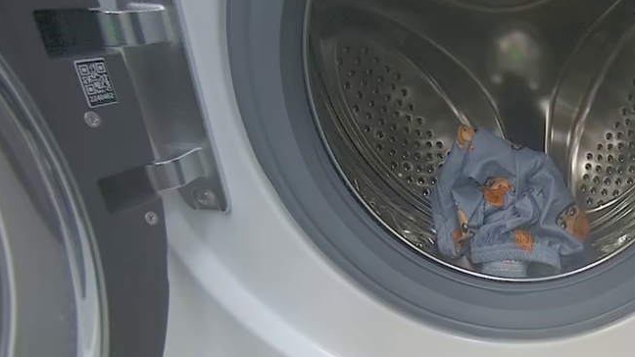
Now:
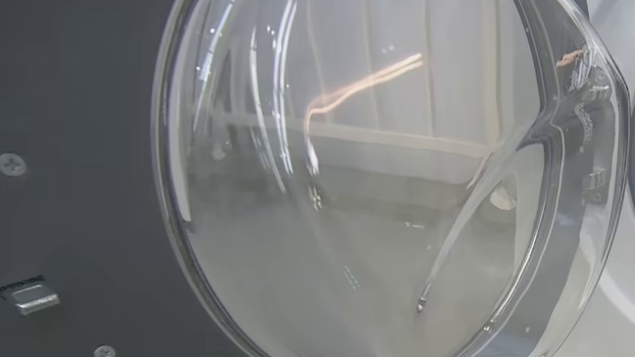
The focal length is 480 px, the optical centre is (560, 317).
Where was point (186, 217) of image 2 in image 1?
out of view
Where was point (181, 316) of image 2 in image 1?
out of view
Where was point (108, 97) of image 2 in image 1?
out of view
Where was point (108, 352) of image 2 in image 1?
out of view
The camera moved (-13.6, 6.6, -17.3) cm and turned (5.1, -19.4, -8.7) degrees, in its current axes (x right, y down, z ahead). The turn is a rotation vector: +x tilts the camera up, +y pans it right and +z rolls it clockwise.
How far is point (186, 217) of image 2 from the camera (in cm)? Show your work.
Same point in image 1: out of view, so can't triangulate
Depth by eye ~ 18.9 cm
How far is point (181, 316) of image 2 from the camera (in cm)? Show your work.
Same point in image 1: out of view, so can't triangulate
Depth by eye ~ 20.1 cm
